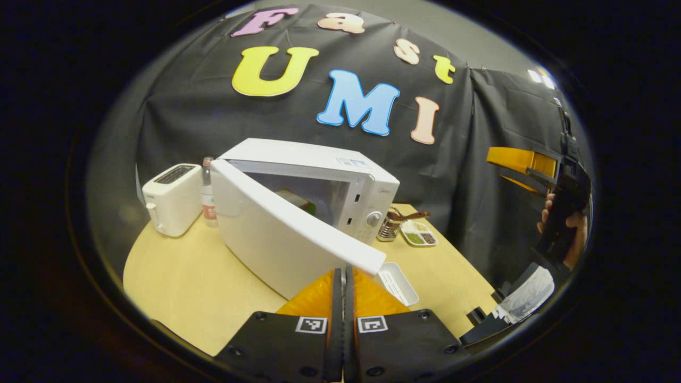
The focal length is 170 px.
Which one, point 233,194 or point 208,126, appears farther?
point 208,126

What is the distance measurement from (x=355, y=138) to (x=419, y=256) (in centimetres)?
62.3

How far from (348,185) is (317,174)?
92 mm

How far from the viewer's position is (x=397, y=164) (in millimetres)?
836

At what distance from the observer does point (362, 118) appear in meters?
0.696

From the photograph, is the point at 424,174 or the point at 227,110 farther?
the point at 424,174

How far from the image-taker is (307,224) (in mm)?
170

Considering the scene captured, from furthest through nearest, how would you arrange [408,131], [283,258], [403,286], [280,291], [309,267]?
[408,131] > [403,286] > [280,291] > [283,258] > [309,267]

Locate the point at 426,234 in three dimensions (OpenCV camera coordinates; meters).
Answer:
(0.381, 0.200, 0.671)

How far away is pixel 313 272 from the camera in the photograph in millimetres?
175

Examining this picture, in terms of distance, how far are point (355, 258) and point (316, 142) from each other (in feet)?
2.105

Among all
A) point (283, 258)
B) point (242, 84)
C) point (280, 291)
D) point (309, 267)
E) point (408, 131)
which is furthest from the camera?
point (408, 131)

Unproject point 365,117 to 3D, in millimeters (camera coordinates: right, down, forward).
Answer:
(111, -398, 698)

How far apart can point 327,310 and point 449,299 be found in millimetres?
526

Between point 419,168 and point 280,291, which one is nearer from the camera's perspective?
point 280,291

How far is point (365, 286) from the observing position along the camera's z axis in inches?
4.13

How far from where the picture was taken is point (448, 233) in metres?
1.017

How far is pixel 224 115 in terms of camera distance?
49.0 cm

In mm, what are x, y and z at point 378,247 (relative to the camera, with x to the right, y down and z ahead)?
(128, 208, 552)

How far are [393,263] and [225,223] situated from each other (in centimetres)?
43.8

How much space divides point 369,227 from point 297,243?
339mm

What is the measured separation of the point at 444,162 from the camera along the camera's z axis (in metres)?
0.886

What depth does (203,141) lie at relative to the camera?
19.63 inches
